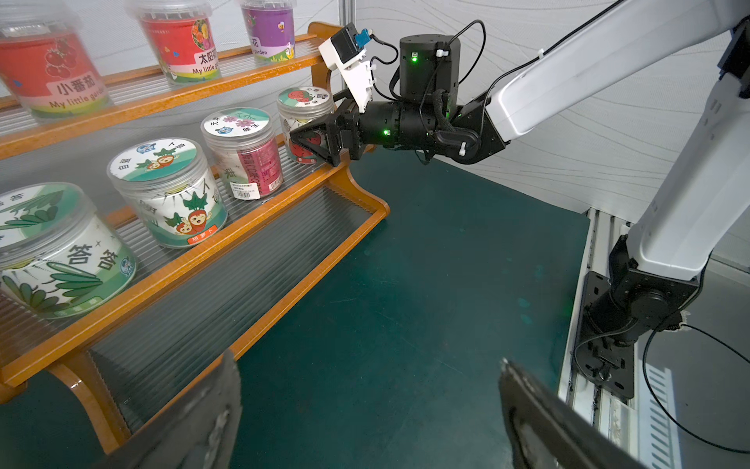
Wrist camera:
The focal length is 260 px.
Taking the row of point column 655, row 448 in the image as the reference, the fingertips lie above it.
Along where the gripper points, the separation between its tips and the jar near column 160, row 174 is 180 millimeters.
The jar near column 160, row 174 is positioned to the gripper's left.
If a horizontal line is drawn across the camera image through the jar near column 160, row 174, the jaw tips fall below it.
